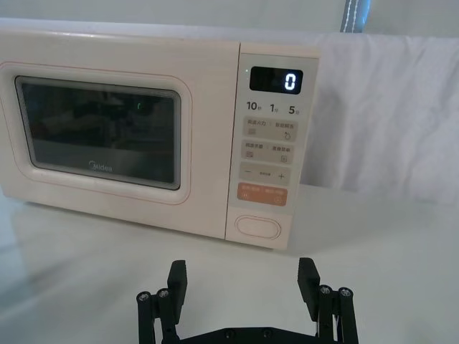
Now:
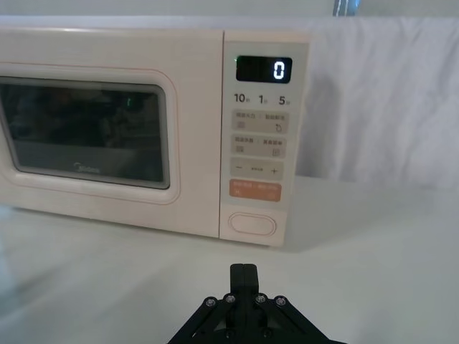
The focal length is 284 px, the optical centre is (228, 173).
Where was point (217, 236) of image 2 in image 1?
[223, 237]
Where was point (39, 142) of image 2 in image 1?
[56, 140]
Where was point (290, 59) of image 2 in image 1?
[301, 72]
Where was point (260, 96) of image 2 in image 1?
[271, 105]
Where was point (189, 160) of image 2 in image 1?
[200, 163]
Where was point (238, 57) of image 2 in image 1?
[252, 68]
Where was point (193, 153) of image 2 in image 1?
[204, 156]
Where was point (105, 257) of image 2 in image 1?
[115, 253]
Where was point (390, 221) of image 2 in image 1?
[390, 231]
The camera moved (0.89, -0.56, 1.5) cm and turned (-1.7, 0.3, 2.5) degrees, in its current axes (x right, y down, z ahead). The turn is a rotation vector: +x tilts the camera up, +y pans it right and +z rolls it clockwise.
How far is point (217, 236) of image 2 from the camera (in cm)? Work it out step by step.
Match in image 1: (223, 237)
Lens distortion: small
With the camera's turn undone = (223, 237) rotated by (1.7, -0.3, -2.5) degrees = (224, 228)
Disparity in y = 228 - 236 = -8 px, too small to triangulate
Depth ≈ 36.1 cm
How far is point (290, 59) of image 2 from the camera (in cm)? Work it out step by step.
Match in image 1: (301, 72)
Lens distortion: small
With the camera's turn undone = (301, 72) rotated by (1.7, -0.3, -2.5) degrees = (296, 59)
Disparity in x = 296 - 290 = 6 px, too small to triangulate
Depth ≈ 26.3 cm
